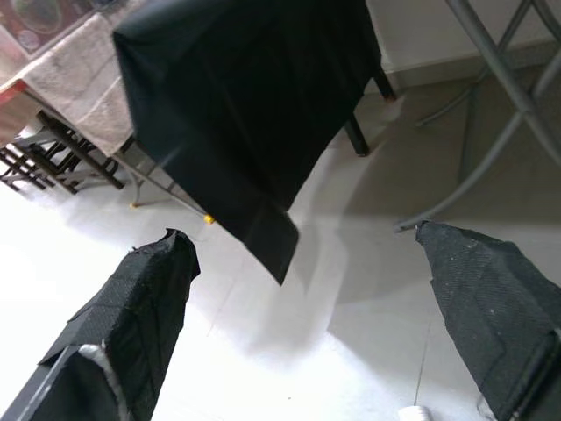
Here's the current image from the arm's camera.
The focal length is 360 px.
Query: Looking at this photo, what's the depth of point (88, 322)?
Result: Point (88, 322) sits about 6.2 centimeters away.
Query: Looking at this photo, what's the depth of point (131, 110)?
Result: Point (131, 110) sits about 50.7 centimeters away.
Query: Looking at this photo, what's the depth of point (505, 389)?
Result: Point (505, 389) sits about 6.7 centimeters away.
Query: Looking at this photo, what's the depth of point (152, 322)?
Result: Point (152, 322) sits about 7.3 centimeters away.
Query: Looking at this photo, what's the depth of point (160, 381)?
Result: Point (160, 381) sits about 7.8 centimeters away.
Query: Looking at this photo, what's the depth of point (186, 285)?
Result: Point (186, 285) sits about 9.6 centimeters away.
